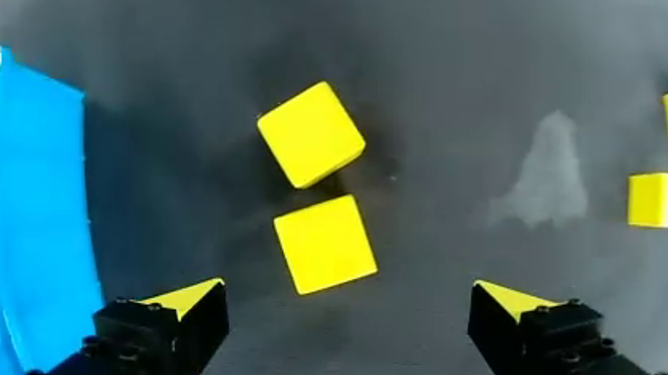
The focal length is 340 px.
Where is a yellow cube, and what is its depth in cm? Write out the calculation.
Location: (311, 135)
Edge pixels: (290, 99), (332, 171)
Span in the image = sqrt((332 - 290)**2 + (171 - 99)**2) = 83 px
True span ~ 3.0 cm
Distance from the camera = focal length * true span / span in the image = 340 * 3.0 / 83 = 12.3 cm
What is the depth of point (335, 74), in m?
0.153
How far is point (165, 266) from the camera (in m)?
0.142
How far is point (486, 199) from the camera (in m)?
0.150
